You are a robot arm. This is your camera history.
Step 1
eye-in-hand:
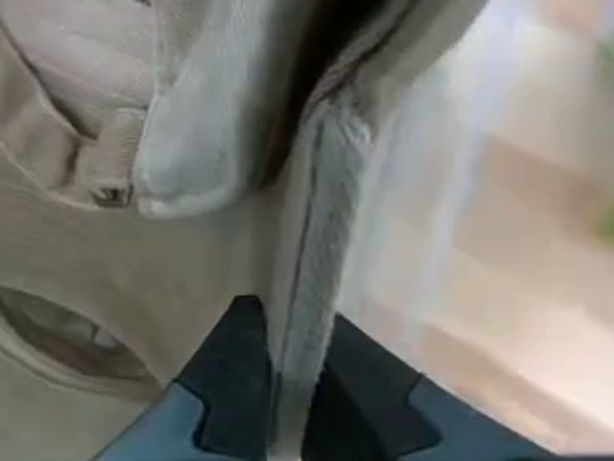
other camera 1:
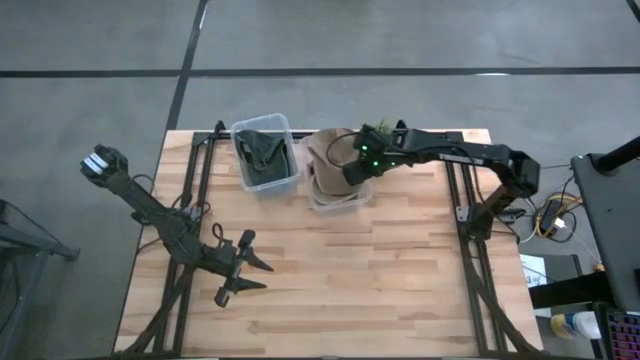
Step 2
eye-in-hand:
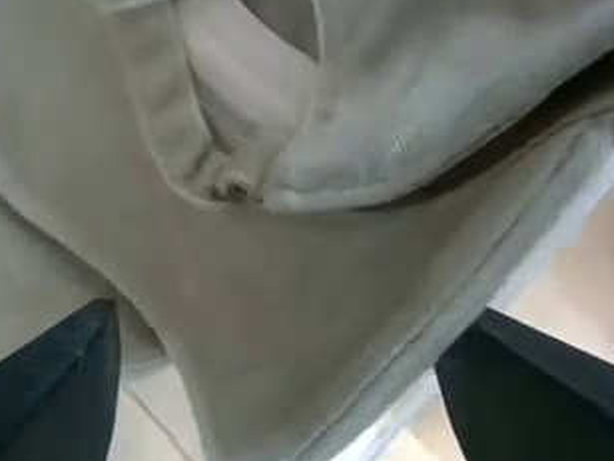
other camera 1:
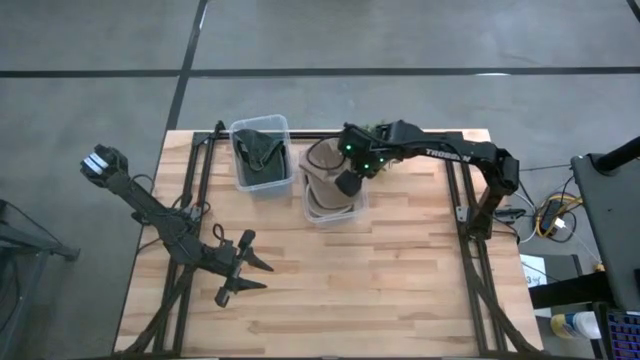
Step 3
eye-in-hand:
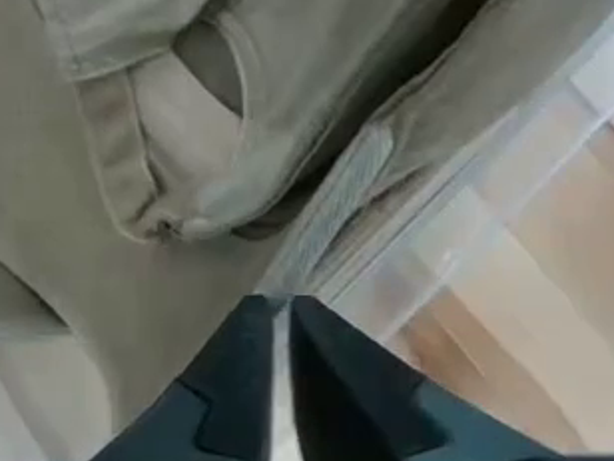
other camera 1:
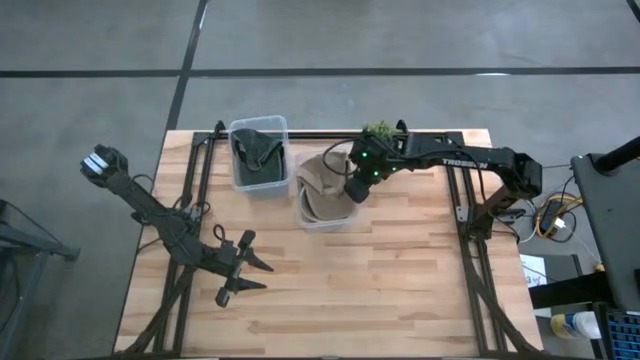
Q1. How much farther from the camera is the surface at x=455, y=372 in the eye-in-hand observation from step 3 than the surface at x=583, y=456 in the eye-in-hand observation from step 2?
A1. 194 millimeters.

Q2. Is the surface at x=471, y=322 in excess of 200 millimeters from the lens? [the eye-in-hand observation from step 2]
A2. No.

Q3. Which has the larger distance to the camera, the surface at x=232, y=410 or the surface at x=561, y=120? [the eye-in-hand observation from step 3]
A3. The surface at x=561, y=120.

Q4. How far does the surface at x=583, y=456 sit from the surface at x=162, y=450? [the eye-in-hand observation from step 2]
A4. 257 millimeters.

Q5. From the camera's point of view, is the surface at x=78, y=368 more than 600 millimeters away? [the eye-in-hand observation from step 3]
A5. No.

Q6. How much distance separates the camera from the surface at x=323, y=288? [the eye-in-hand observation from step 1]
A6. 80 millimeters.

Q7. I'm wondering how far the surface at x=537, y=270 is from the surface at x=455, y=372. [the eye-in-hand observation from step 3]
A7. 51 millimeters.

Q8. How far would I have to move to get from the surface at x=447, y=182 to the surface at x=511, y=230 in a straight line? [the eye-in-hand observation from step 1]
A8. 29 millimeters.

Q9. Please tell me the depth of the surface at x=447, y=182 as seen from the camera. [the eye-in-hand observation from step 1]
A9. 255 millimeters.

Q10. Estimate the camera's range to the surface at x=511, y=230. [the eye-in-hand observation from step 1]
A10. 252 millimeters.

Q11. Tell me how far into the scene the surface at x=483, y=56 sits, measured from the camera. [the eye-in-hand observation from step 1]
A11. 253 millimeters.

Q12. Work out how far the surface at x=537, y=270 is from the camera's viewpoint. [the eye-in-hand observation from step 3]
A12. 268 millimeters.

